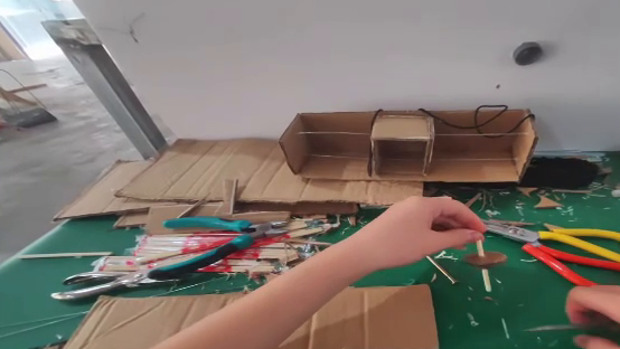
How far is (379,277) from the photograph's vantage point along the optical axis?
1.148 feet

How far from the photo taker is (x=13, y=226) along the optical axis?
222.8 cm

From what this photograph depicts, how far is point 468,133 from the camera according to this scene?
1.451 ft

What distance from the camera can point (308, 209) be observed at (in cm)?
47.6

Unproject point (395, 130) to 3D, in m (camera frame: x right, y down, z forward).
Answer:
(0.107, -0.071, 0.432)

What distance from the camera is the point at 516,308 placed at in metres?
0.267

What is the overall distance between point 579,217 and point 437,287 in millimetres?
225

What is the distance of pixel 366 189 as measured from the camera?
1.487ft

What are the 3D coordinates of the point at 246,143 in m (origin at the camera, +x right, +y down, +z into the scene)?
(-0.097, -0.063, 0.632)

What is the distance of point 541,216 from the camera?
0.384 m

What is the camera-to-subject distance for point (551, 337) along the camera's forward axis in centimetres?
23.5

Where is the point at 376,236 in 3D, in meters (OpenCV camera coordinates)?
(0.052, 0.062, 0.262)

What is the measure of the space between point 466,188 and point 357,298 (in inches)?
10.52

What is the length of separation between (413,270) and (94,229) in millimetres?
437

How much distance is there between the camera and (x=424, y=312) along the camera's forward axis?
0.923 feet
